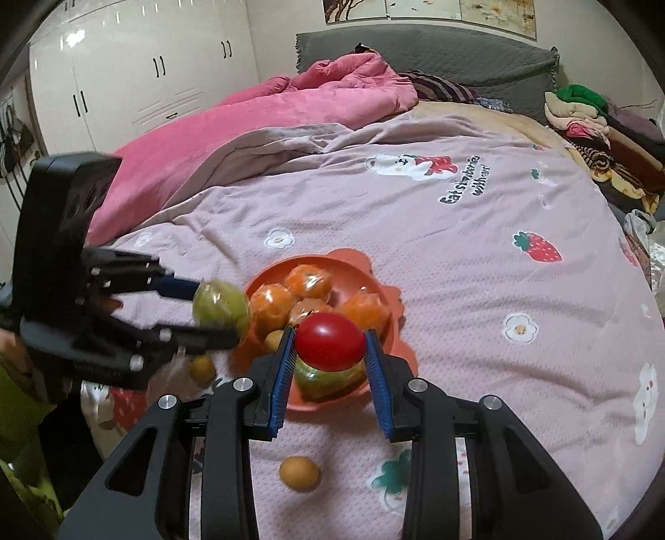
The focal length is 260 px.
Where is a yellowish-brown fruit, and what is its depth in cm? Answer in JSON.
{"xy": [299, 471], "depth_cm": 12.5}
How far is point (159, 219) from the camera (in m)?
0.374
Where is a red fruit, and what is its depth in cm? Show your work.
Pixel: (328, 340)
Opposite edges: (294, 342), (365, 342)
Apparent size = 365 − 294 = 71 px
Actual size ≈ 3.2 cm
Depth = focal length × actual size / apparent size = 260 × 3.2 / 71 = 11.7 cm
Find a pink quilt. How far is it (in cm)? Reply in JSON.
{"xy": [354, 90], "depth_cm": 64.3}
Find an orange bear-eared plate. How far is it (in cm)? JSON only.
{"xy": [349, 267], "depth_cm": 24.4}
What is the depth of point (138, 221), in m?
0.369
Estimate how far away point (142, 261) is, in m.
0.168
